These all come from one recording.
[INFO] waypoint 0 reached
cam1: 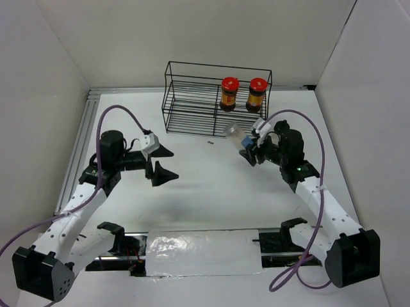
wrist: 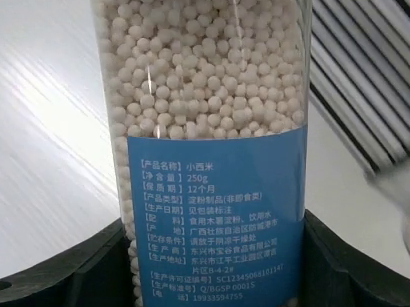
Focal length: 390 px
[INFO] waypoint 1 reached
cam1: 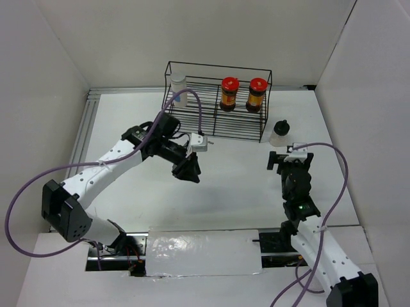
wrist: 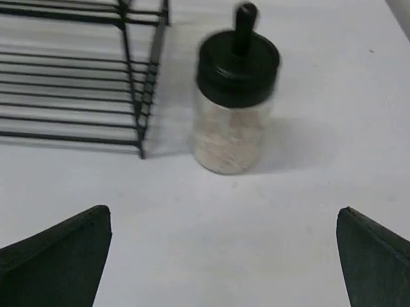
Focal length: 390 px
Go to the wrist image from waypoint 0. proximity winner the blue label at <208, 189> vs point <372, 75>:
blue label at <208, 189>
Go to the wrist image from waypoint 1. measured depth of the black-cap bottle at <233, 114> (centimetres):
28.9
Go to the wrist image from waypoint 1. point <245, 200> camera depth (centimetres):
33.4
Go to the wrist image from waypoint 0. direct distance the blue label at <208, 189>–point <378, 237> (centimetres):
26.4
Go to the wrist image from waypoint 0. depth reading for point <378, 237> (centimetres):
30.8
